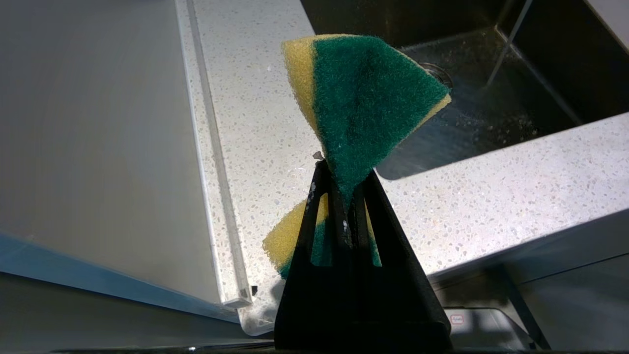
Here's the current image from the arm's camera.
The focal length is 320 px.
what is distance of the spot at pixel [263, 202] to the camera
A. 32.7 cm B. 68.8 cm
A. 32.7 cm
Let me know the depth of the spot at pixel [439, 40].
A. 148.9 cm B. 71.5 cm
B. 71.5 cm
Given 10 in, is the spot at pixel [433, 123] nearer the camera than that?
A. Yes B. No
B. No
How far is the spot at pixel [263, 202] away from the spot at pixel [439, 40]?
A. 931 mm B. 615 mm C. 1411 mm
B. 615 mm
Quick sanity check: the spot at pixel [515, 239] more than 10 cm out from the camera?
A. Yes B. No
A. Yes
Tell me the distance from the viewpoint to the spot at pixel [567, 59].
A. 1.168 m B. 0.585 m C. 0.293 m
B. 0.585 m
